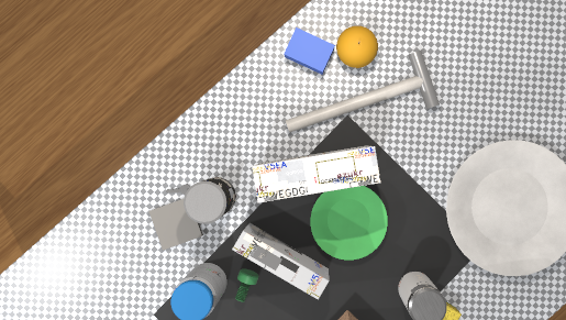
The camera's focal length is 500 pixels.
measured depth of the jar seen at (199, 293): 34.3 in.
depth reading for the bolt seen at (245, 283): 37.7 in.
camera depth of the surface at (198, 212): 34.9 in.
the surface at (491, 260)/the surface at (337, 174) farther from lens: The surface at (491, 260).
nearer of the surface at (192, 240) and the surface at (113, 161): The surface at (192, 240).
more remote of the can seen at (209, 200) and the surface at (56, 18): The surface at (56, 18).
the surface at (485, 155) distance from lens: 36.8 in.
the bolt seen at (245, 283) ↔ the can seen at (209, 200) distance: 7.3 in.
